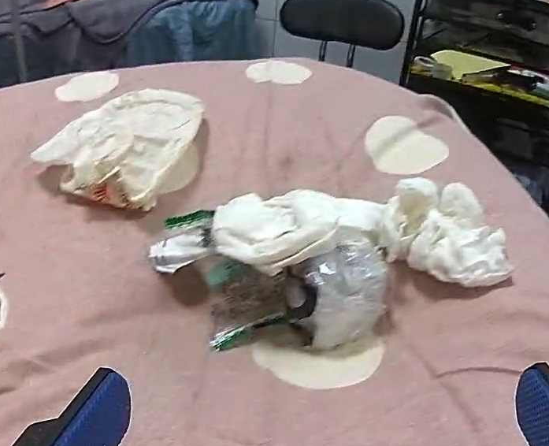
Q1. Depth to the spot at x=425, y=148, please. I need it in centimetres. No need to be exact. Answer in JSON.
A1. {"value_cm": 36}

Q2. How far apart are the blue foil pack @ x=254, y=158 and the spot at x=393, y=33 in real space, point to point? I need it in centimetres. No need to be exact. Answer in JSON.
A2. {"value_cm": null}

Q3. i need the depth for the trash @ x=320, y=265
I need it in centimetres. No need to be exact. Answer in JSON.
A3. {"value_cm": 23}

